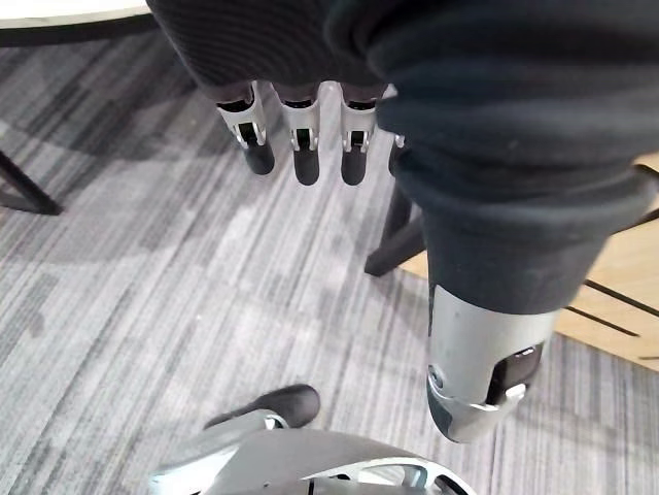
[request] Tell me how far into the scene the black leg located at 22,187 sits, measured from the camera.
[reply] 468 mm
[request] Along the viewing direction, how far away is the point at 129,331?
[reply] 510 mm
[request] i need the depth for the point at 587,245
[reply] 63 mm
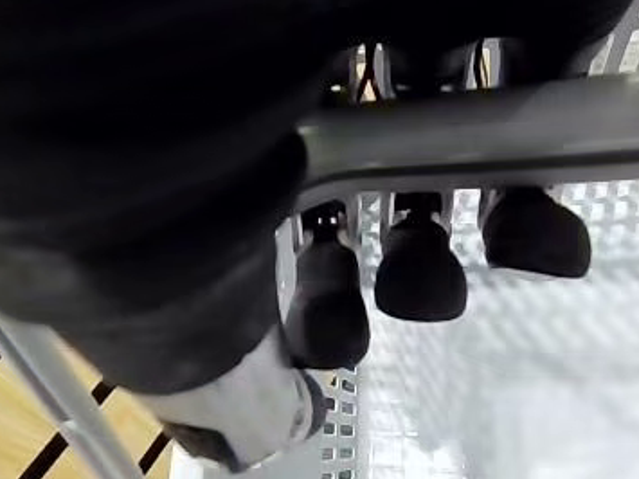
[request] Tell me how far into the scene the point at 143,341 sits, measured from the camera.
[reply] 65 mm
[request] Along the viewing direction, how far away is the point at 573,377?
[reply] 313 mm
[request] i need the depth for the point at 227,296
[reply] 65 mm
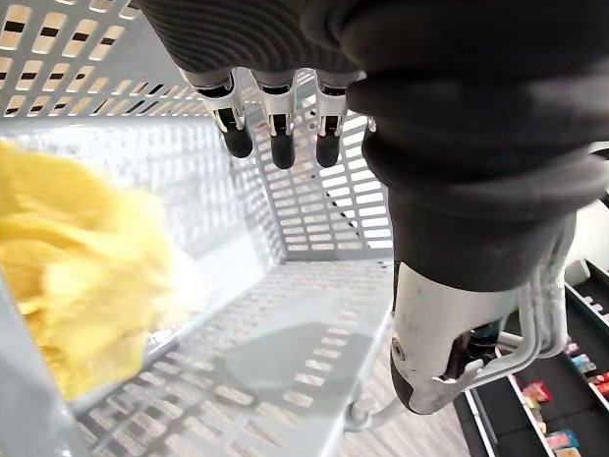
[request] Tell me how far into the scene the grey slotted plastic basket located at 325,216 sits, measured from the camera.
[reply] 373 mm
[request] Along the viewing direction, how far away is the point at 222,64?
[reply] 89 mm
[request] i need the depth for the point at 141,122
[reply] 282 mm
